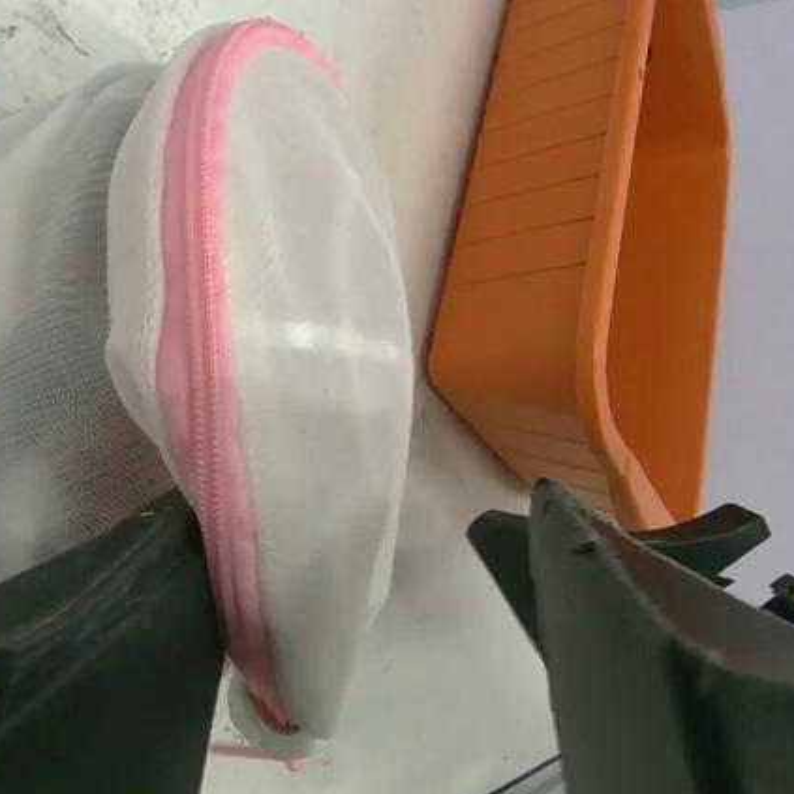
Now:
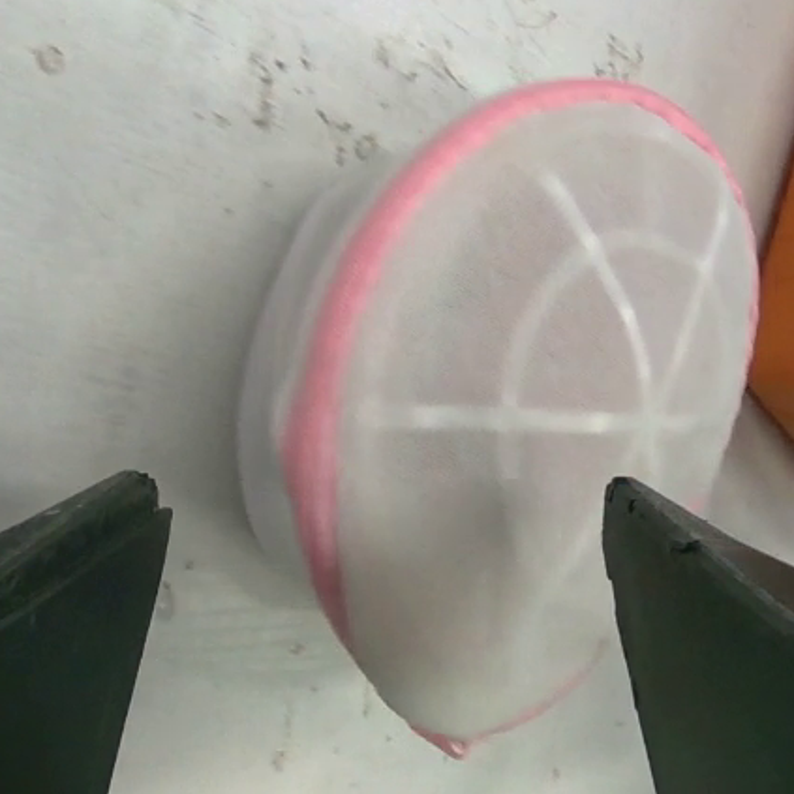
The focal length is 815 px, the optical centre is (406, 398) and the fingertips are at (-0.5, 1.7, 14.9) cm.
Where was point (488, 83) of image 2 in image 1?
[120, 52]
